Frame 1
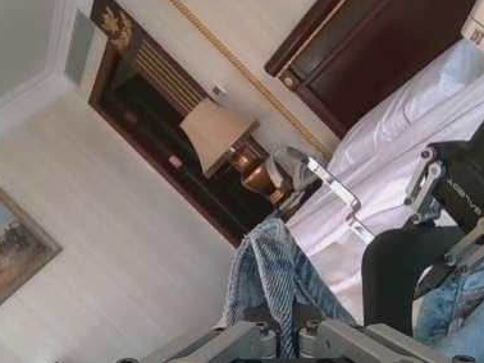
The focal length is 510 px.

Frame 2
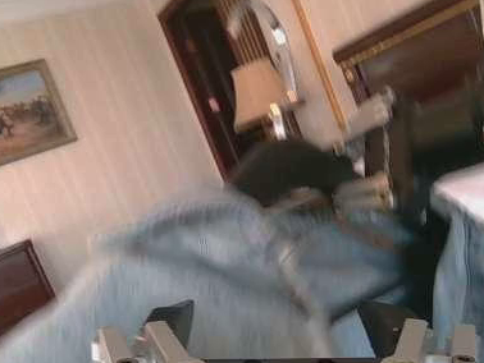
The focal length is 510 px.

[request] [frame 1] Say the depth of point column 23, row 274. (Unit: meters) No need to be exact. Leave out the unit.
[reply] 3.4
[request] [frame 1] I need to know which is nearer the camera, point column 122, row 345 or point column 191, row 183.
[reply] point column 122, row 345
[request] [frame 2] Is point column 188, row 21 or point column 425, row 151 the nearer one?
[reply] point column 425, row 151
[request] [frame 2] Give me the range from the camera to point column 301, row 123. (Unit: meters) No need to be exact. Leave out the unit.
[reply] 3.2
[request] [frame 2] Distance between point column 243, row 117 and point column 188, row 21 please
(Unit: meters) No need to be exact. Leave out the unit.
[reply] 1.6
